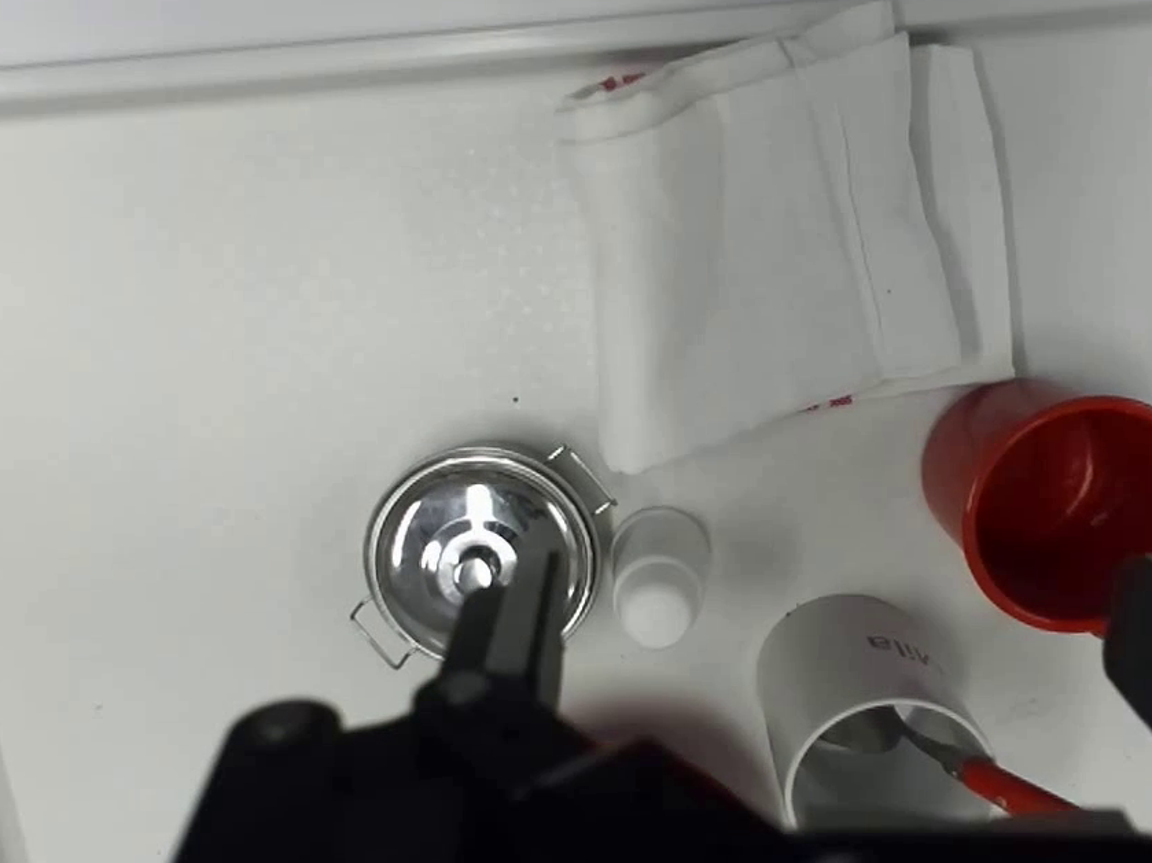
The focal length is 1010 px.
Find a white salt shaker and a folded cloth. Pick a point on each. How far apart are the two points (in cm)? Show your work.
White salt shaker: pixel (657, 582), depth ≈ 39.6 cm
Folded cloth: pixel (779, 251), depth ≈ 39.6 cm
Gap in the image plane ≈ 13.9 cm
Depth gap = 39.6 − 39.6 = 0.0 cm
Total distance = √(gap in the image plane² + depth gap²) = √(13.9² + 0.0²) = 13.9 cm
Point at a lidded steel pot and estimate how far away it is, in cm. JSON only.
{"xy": [463, 526], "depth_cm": 41.7}
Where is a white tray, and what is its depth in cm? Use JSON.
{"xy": [147, 320], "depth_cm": 43.5}
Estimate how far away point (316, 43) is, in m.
0.408
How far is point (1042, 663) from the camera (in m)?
0.479
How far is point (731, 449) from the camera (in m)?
0.449
